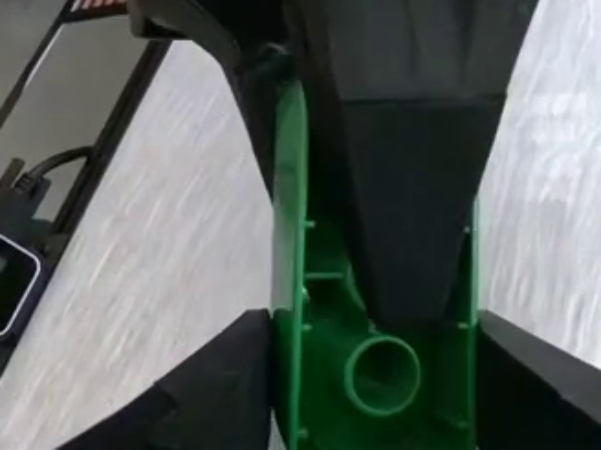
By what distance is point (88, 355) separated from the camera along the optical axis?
0.269 metres

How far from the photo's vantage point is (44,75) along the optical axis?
5.184 ft

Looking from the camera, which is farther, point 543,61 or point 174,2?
point 543,61

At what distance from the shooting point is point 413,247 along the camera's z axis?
0.291ft

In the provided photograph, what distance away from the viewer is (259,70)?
11.6 cm

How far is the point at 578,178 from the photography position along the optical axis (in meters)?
0.218

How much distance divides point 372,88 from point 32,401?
250 millimetres

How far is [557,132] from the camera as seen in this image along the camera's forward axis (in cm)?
23.2

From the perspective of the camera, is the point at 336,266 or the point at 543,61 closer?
the point at 336,266

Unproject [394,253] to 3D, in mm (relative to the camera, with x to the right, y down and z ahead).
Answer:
(14, 4, 88)

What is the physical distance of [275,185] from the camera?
0.356 feet

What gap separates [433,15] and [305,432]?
0.219 feet

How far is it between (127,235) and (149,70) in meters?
0.119

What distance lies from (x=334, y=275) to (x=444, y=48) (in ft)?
0.130

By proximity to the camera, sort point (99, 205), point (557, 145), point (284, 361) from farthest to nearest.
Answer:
point (99, 205) → point (557, 145) → point (284, 361)

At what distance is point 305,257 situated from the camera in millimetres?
100

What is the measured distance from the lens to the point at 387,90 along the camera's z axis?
0.080m

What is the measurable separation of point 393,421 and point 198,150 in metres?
0.233

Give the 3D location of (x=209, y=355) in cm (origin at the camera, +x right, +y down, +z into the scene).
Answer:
(-1.3, 1.8, 8.3)

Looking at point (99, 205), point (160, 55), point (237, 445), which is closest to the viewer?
point (237, 445)

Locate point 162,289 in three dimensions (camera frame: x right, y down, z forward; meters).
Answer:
(-0.063, 0.030, 0.272)

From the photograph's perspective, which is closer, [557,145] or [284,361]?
[284,361]

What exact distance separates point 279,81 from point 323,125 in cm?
3.4
